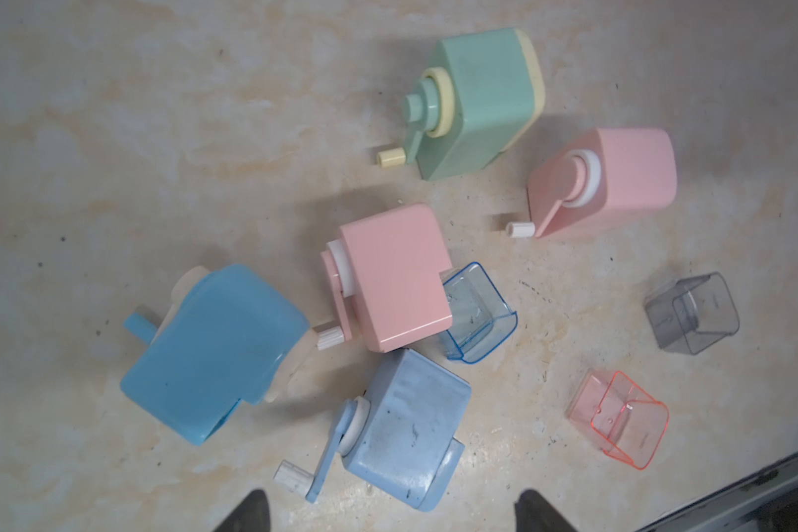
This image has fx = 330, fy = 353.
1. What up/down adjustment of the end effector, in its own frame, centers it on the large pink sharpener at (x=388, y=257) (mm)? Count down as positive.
-27
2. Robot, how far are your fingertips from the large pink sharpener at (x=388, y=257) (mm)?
125
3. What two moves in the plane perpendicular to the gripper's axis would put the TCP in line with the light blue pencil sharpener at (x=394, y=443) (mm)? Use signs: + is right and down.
[5, 56]
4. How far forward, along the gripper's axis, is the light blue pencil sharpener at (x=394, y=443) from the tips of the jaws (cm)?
7.1
